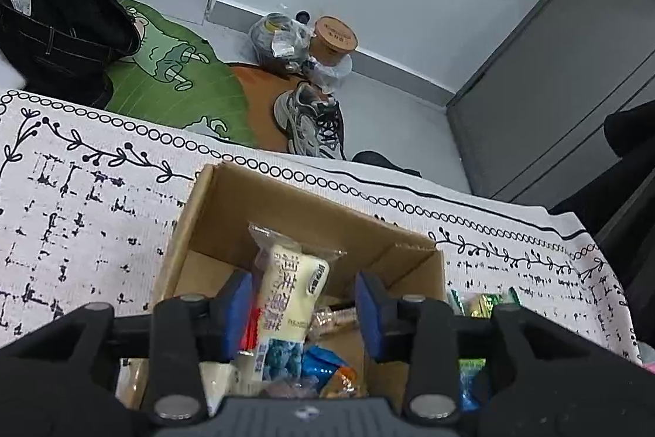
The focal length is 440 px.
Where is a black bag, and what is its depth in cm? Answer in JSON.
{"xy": [51, 13], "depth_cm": 70.6}
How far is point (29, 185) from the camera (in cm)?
26.0
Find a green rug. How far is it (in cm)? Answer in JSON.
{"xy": [174, 81], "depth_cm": 100.8}
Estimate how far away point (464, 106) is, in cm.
147.4
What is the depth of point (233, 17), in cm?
122.3
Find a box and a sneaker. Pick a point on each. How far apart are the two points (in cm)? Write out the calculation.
Box: at (210, 243), depth ≈ 28.3 cm
Sneaker: at (311, 119), depth ≈ 99.6 cm
Offset across the image ≈ 18.9 cm
Depth offset = 99.6 - 28.3 = 71.3 cm
Distance = √(offset across the image² + depth offset²) = √(18.9² + 71.3²) = 73.8 cm
